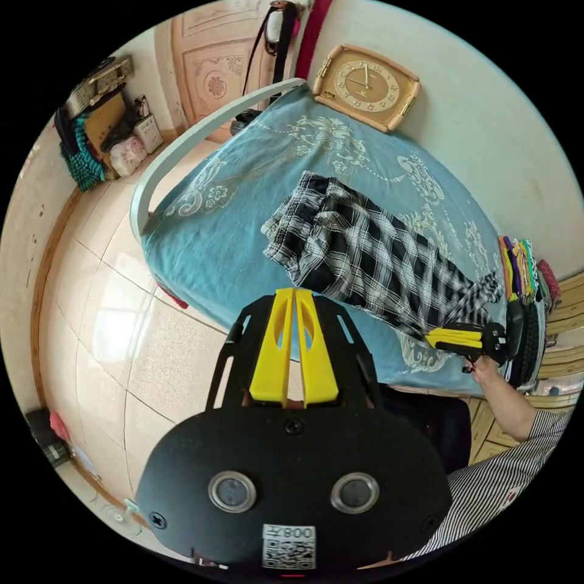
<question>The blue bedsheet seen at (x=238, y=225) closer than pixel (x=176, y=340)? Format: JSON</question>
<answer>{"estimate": true}</answer>
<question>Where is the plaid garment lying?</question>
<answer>The plaid garment is lying on the bed.</answer>
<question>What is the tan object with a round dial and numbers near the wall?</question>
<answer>A clock</answer>
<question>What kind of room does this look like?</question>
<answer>A bedroom with a tiled floor</answer>
